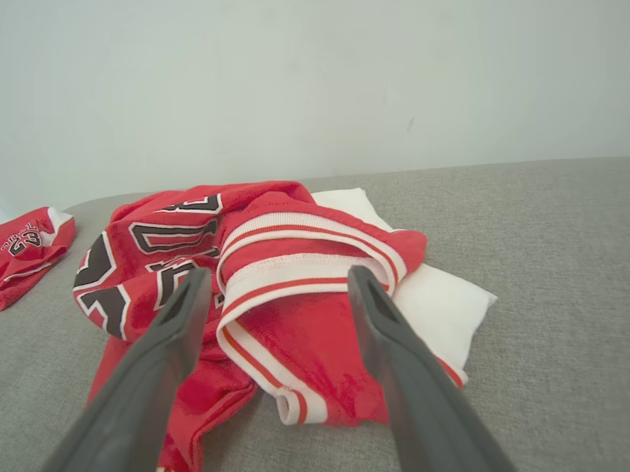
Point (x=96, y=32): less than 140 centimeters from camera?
Yep.
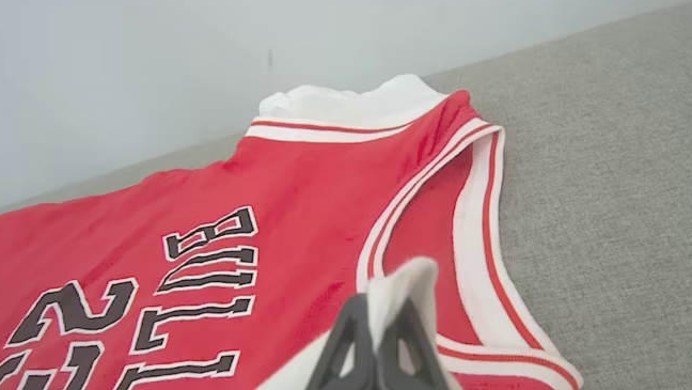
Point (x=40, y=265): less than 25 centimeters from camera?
Nope.
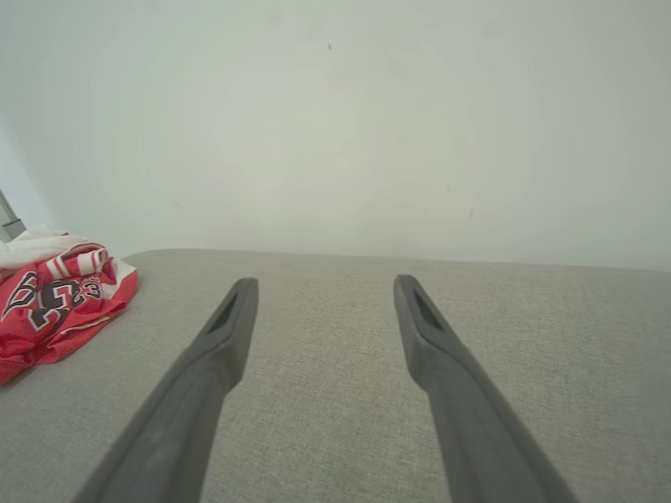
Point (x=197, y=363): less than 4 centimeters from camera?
Nope.
